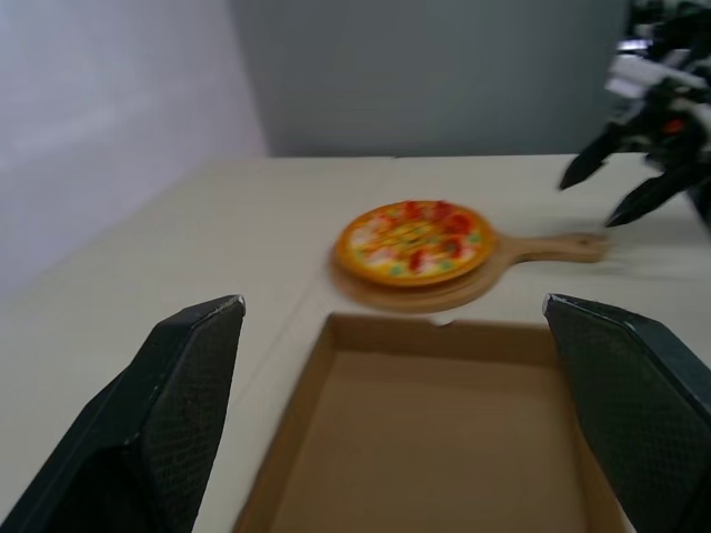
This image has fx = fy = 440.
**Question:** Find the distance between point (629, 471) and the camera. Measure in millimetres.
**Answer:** 72mm, roughly.

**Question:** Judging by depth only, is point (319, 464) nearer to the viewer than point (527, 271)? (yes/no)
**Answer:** Yes.

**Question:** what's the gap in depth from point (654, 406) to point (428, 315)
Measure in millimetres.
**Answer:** Just about 352mm.

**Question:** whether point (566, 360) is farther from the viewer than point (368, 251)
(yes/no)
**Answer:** No.

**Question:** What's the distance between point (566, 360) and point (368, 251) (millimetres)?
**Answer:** Approximately 389mm.

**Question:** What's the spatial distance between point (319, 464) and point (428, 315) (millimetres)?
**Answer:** Roughly 178mm.

